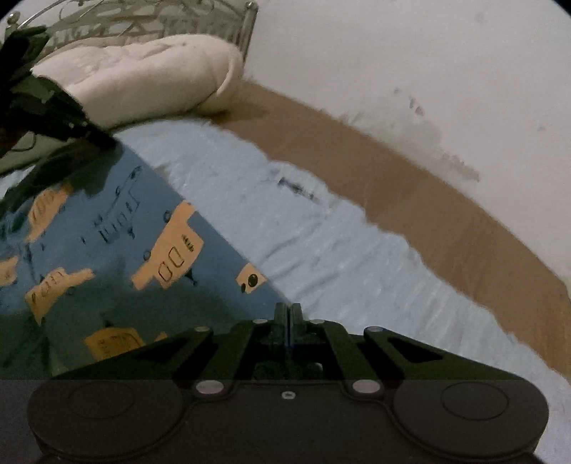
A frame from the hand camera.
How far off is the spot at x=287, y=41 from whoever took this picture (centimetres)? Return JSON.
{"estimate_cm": 119.2}
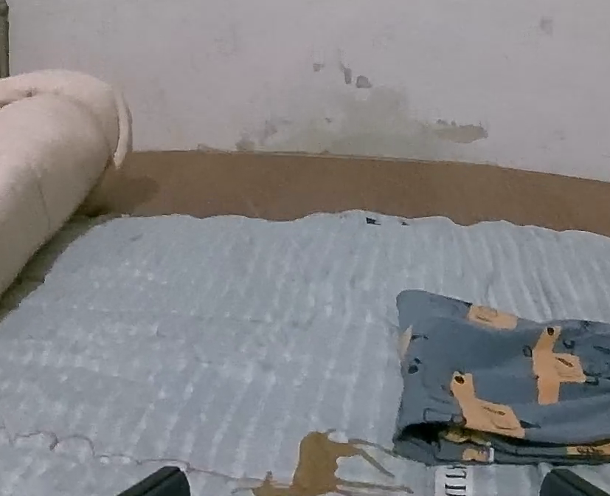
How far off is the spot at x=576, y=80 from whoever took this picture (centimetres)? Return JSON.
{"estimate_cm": 133.4}
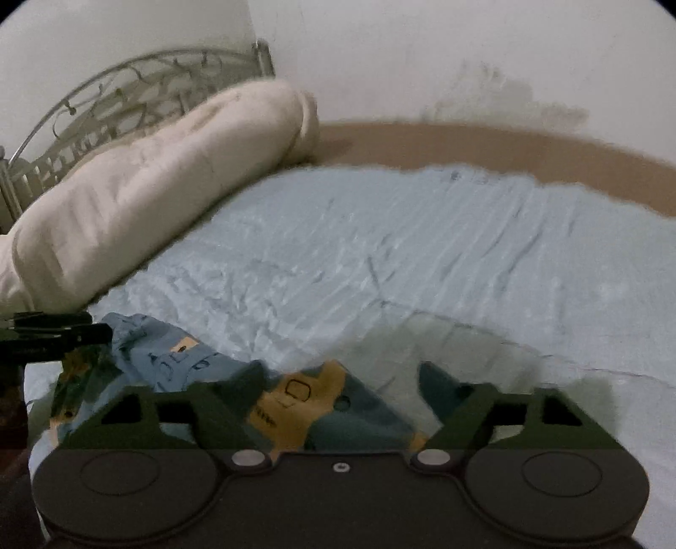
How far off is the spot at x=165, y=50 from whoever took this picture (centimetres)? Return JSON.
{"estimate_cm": 101.8}
